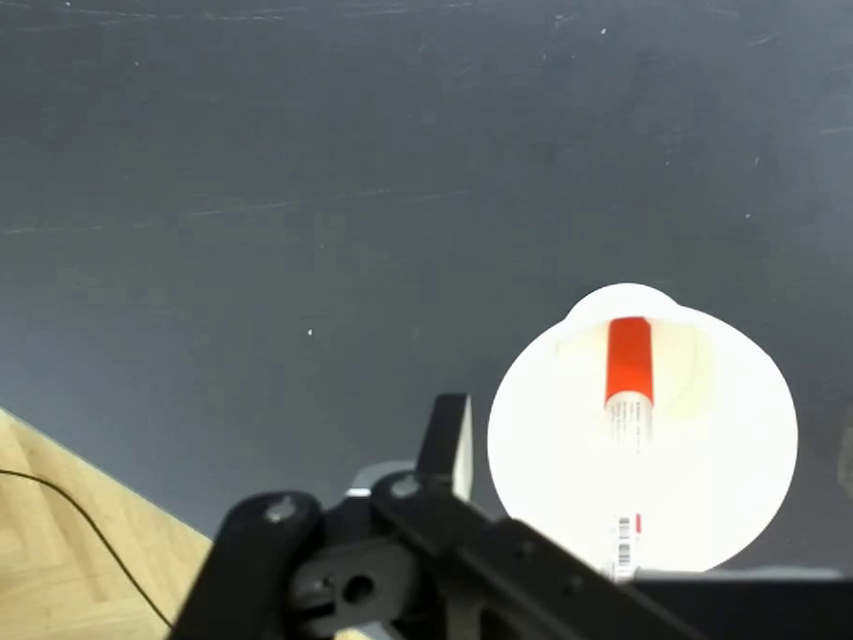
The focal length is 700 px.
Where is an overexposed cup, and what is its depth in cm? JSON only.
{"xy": [735, 455], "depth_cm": 23.1}
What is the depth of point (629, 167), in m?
0.29
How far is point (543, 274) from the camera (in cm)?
30.4
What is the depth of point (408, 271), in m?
0.31
